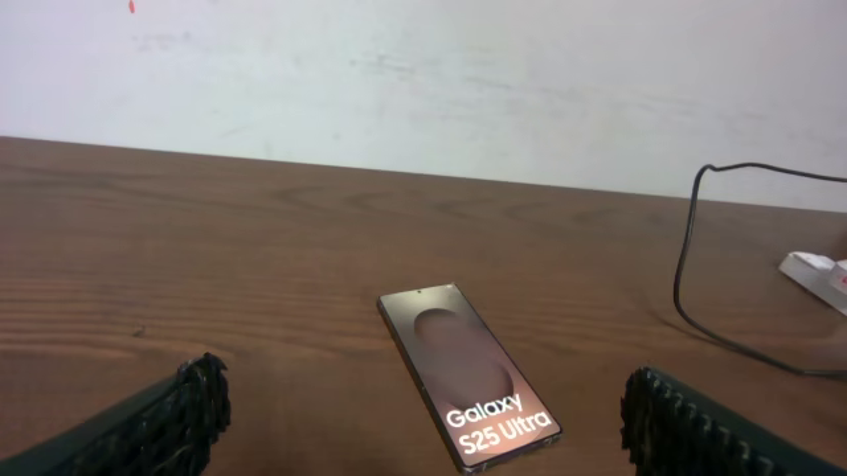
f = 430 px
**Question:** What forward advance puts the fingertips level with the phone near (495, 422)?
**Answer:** About 5in.

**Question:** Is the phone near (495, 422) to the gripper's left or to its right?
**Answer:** Right.

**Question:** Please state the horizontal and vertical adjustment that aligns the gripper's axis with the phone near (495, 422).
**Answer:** 2in right; 6in down.

